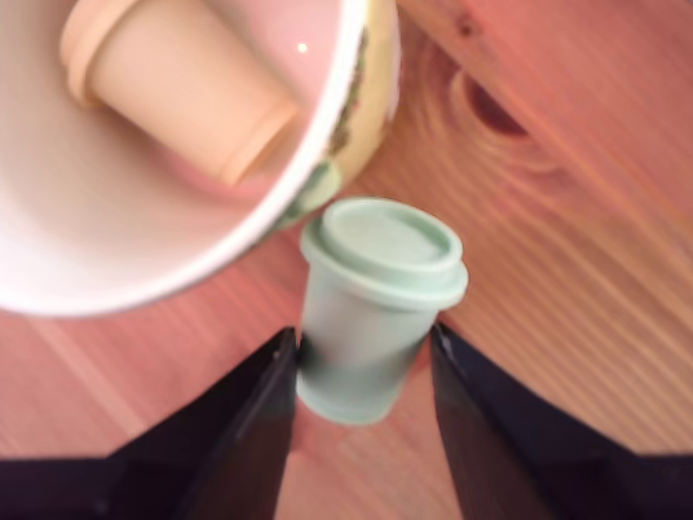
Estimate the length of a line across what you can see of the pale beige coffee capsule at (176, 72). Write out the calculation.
Actual span ~ 2.9 cm
Edges: (124, 115), (229, 29)
Span in pixels = sqrt((229 - 124)**2 + (115 - 29)**2) = 136 px
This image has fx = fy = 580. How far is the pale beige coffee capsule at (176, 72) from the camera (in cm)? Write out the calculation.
Depth = focal length * actual span / span in pixels = 580 * 2.9 / 136 = 12.4 cm
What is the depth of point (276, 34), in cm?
14.1
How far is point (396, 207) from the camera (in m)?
0.128
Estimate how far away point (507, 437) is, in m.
0.081
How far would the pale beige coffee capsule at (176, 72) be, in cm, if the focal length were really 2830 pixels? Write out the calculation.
Depth = focal length * actual span / span in pixels = 2830 * 2.9 / 136 = 60.3 cm
